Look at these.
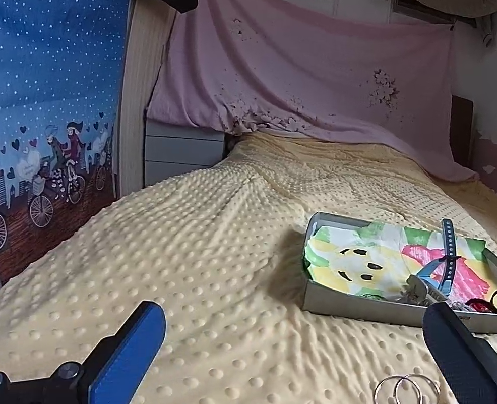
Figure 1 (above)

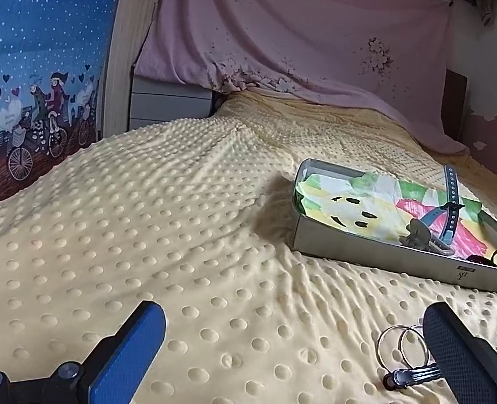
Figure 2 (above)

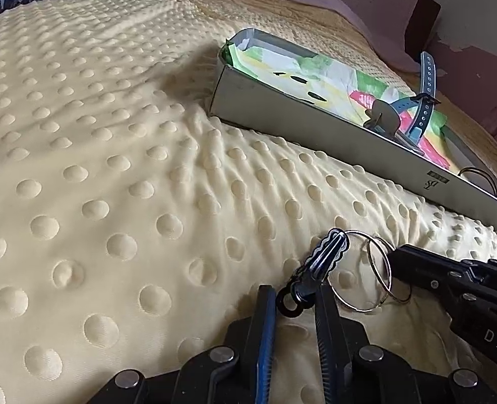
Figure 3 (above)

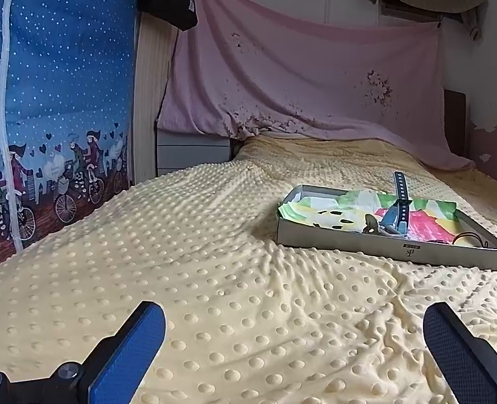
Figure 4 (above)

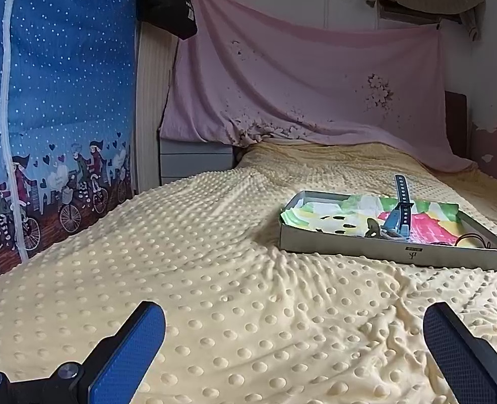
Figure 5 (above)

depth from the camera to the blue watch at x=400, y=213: 40 centimetres
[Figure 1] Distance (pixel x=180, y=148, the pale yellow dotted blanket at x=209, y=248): 115 centimetres
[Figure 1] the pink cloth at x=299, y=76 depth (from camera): 159 centimetres
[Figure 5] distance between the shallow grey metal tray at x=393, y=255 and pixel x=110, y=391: 37 centimetres
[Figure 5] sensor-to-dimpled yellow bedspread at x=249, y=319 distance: 26 centimetres
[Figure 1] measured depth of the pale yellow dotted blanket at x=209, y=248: 40 centimetres
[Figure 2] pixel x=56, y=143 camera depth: 81 centimetres
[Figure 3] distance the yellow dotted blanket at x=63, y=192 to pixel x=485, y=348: 18 centimetres
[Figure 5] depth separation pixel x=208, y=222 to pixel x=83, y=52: 38 centimetres
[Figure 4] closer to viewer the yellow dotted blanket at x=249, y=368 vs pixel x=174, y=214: The yellow dotted blanket at x=249, y=368
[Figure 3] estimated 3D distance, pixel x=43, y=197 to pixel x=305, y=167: 14 centimetres
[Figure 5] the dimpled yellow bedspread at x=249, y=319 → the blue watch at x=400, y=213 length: 27 centimetres
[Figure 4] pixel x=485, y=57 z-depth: 136 centimetres
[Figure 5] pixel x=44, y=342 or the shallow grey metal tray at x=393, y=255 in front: Pixel x=44, y=342
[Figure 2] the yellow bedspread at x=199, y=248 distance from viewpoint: 25 centimetres
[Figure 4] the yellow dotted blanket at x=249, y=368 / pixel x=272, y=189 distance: 50 centimetres
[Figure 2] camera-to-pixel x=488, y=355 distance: 6 centimetres
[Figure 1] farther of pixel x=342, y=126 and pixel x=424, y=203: Pixel x=342, y=126
